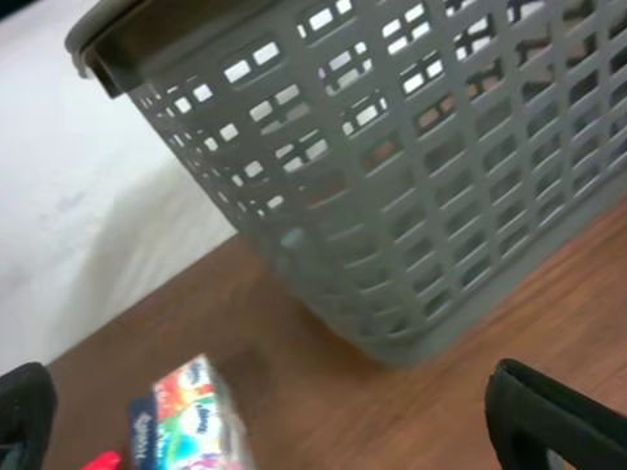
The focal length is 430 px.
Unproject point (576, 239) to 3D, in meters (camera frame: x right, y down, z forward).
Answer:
(0.203, 0.004, 0.341)

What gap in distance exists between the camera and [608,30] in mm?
262

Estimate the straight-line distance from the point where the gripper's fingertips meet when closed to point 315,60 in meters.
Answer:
0.14

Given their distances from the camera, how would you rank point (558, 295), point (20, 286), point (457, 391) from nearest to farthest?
point (457, 391) → point (558, 295) → point (20, 286)

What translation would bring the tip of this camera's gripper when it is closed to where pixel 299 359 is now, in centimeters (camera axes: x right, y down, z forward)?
(-0.5, 7.5, 27.4)

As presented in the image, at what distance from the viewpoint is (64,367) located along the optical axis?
21.69 inches

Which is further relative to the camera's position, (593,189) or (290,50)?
(593,189)

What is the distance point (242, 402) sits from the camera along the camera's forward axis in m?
0.36

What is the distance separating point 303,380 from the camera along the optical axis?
1.138 ft

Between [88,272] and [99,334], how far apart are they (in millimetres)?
91

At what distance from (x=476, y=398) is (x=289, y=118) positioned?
0.21 metres

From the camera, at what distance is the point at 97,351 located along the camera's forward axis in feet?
1.78

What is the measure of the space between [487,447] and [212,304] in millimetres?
347

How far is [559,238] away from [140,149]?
0.49 metres

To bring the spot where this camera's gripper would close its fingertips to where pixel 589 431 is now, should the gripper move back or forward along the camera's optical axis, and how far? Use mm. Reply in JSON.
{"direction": "back", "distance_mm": 23}

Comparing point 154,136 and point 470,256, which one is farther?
point 154,136

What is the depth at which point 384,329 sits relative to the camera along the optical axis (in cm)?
29.2

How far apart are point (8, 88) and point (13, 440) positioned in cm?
55.5

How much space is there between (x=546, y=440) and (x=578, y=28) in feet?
0.82

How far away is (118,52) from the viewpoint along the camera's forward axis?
17.7 cm

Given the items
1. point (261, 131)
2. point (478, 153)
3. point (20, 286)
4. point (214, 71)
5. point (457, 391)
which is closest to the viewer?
point (214, 71)

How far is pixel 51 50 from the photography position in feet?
1.60

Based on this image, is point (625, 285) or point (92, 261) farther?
point (92, 261)

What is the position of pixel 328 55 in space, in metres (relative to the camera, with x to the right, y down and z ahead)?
(0.006, -0.078, 0.185)

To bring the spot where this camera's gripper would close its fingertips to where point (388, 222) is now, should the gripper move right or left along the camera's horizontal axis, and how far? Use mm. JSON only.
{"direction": "right", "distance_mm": 49}

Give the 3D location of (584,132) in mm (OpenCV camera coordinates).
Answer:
(179, -68, 291)

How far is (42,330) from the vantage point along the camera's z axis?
1.861ft
